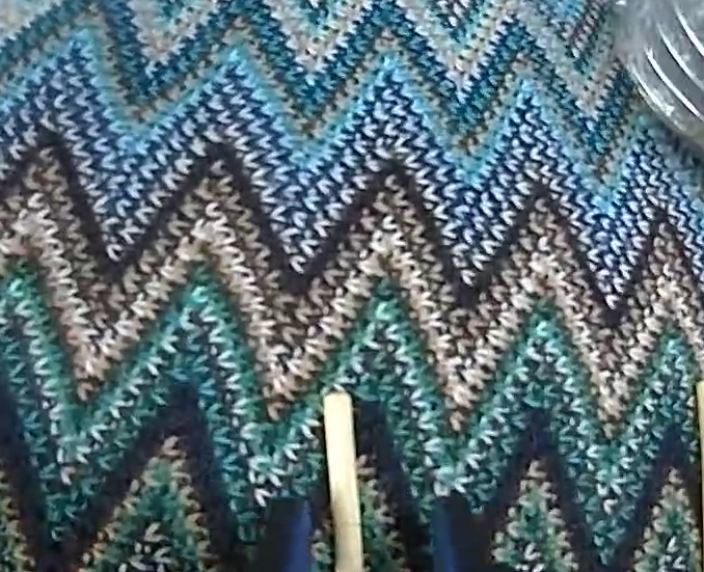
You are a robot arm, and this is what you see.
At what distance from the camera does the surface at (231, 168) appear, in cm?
15.2
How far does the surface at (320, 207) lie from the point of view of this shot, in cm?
15.3
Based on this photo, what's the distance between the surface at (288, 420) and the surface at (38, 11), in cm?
13.2
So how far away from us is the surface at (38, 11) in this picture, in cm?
15.3
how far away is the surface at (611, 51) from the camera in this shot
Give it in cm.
20.4
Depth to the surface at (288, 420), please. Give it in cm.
13.4
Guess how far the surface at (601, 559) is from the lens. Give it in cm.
13.8
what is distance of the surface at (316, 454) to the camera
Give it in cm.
13.3
